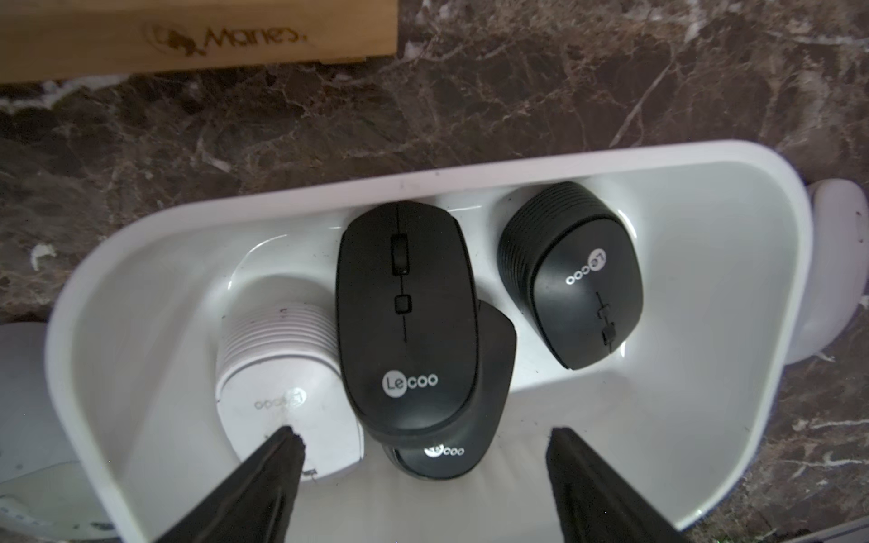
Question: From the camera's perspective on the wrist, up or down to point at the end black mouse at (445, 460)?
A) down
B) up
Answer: A

